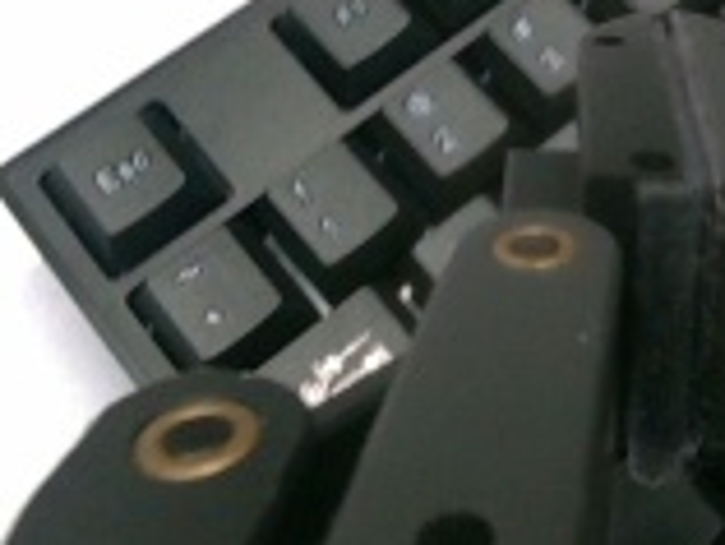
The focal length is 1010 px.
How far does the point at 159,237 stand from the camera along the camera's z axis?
143 mm

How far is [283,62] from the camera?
0.485ft

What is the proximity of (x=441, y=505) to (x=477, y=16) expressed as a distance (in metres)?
0.104

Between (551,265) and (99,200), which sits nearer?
(551,265)

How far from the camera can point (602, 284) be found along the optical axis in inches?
2.84

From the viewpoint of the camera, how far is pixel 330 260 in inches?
5.25

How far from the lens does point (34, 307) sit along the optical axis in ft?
0.533

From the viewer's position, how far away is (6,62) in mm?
176

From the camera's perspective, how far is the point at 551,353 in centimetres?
6.7

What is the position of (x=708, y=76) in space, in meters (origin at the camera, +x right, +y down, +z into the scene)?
(0.032, -0.018, 0.089)

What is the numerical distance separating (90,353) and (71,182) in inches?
1.10

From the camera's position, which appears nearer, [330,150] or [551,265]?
[551,265]

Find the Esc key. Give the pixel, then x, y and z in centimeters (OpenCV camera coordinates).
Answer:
(122, 177), at (-3.1, -1.3, 14.3)

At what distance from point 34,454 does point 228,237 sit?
0.144 feet

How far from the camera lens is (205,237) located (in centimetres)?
13.9

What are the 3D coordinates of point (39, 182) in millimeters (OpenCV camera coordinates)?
(-42, -13, 147)

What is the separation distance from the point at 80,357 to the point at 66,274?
1.9cm

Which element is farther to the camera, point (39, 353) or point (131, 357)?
point (39, 353)
